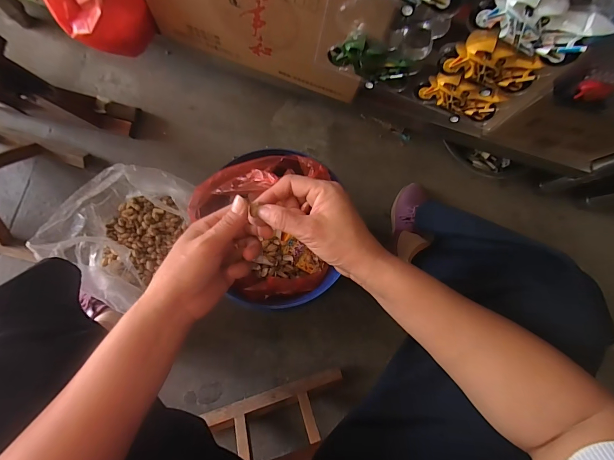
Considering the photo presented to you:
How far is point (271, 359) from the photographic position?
73.6 centimetres

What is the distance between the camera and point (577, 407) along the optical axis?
0.788ft

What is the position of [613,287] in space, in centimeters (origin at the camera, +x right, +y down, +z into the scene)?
(81.4, 15.3, 85.4)

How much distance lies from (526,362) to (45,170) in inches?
37.00

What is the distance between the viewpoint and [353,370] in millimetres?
736

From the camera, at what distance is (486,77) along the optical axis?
37.2 centimetres

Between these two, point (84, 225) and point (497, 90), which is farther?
point (84, 225)

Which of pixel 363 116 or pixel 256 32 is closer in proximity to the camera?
pixel 256 32

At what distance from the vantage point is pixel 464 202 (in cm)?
84.6

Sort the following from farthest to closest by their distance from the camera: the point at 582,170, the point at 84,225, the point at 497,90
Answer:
the point at 582,170, the point at 84,225, the point at 497,90

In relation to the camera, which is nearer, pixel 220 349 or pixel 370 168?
pixel 220 349

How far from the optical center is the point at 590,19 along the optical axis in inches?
11.26

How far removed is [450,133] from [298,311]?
1.942 feet

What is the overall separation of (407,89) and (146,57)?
69.6cm

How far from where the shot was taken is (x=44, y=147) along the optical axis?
713 mm

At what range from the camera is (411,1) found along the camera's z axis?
320 millimetres

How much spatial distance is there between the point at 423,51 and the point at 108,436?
1.605 feet

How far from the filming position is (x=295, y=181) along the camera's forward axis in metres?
0.31

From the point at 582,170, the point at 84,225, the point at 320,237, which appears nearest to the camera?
the point at 320,237

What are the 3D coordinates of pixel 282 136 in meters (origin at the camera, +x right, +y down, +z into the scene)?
(-0.061, -0.233, 0.801)

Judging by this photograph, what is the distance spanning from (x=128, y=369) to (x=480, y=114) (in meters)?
0.50

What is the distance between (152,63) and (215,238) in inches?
29.04

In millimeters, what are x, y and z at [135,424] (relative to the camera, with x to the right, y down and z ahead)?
(-143, 162, 267)
